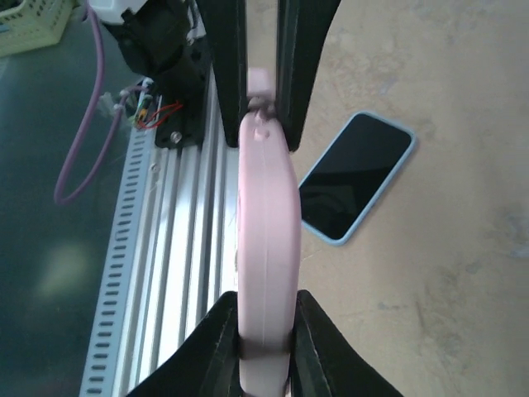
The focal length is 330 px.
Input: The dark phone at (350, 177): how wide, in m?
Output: Around 0.075 m across.
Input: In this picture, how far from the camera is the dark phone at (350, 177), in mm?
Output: It's roughly 344 mm from the lens.
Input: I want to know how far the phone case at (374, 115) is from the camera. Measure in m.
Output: The depth is 0.364 m.
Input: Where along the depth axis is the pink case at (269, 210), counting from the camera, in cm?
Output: Maybe 6.7 cm.
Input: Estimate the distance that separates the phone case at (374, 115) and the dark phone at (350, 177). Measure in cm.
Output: My estimate is 8.1 cm.
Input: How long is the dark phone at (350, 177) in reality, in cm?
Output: That's around 15.0 cm.
